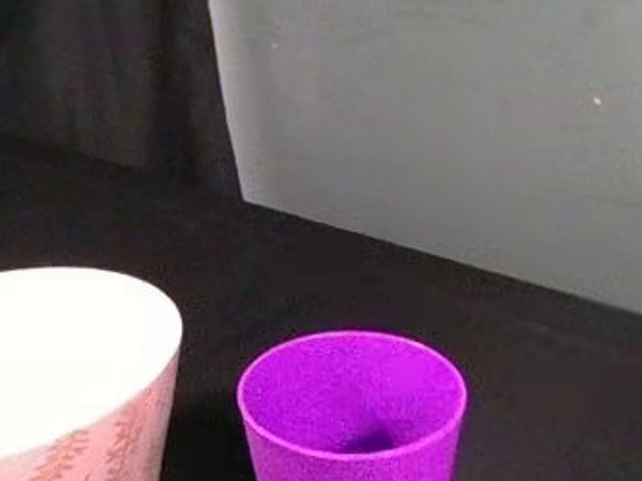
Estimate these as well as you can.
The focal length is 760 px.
Input: Estimate depth: pixel (569,209).
Output: 0.749 metres or so.
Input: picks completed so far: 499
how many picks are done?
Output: 499 picks
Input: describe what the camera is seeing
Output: Two open-topped containers, a purple cup and a pink patterned one with a white inside, sit on a black surface with a grey panel behind them.
Input: Compute the depth of the cup at (350,478) in camera coordinates.
Output: The camera is 0.191 metres from the cup at (350,478).
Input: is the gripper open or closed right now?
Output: can't tell, gripper isn't in view
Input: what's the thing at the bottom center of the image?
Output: a purple cup
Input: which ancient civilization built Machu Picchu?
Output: the Inca
Input: At what distance from the camera does pixel (157,31) appear?
Output: It's about 0.910 metres away.
